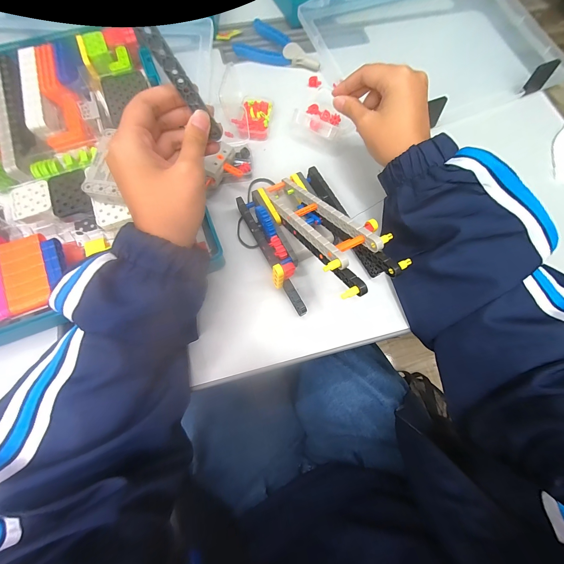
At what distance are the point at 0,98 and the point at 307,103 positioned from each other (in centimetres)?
37.1

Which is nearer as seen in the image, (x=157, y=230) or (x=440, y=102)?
(x=157, y=230)

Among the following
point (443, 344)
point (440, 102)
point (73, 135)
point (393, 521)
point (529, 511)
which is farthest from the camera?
point (440, 102)

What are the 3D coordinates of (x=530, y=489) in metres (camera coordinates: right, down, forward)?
(0.177, 0.148, 0.189)

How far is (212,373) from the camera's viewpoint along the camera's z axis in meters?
0.27

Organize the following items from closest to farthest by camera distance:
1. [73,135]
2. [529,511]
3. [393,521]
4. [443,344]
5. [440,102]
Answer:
1. [529,511]
2. [393,521]
3. [443,344]
4. [73,135]
5. [440,102]

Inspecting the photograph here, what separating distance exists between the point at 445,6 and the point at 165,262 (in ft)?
2.12

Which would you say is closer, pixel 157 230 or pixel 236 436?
pixel 157 230

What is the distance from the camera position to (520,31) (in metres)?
0.43

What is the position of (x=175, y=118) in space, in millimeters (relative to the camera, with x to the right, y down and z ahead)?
(-88, -136, 219)

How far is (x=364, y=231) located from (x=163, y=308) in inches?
6.74

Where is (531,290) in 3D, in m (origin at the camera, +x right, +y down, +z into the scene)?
(0.219, 0.008, 0.232)

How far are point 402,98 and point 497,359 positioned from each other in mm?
248

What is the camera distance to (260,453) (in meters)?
0.36

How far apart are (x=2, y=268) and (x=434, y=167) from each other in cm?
41.4

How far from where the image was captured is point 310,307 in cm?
29.5

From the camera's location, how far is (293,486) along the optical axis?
0.34 metres

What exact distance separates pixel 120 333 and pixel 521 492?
0.31 m

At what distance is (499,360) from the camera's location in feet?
0.75

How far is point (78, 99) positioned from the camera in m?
0.32

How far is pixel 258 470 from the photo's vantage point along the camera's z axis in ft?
1.15

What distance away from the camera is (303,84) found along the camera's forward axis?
0.40 metres

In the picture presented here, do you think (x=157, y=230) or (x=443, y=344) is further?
(x=443, y=344)
